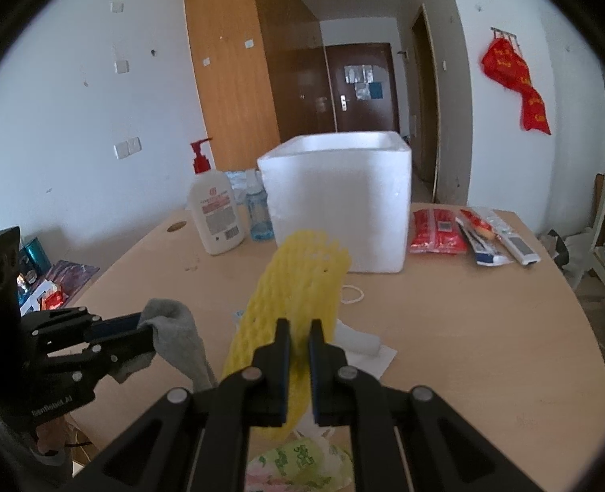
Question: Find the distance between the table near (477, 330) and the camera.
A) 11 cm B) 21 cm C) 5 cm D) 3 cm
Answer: B

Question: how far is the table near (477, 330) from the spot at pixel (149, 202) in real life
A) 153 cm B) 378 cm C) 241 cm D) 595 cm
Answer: A

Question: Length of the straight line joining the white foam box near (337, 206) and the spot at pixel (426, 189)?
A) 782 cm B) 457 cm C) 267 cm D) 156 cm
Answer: C

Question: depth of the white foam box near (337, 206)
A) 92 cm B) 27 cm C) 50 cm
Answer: B

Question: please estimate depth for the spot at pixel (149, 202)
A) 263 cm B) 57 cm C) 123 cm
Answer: C

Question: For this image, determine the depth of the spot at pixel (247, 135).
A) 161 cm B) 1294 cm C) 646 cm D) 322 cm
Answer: A

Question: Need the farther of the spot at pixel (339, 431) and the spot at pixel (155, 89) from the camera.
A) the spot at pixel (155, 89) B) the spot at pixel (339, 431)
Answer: A

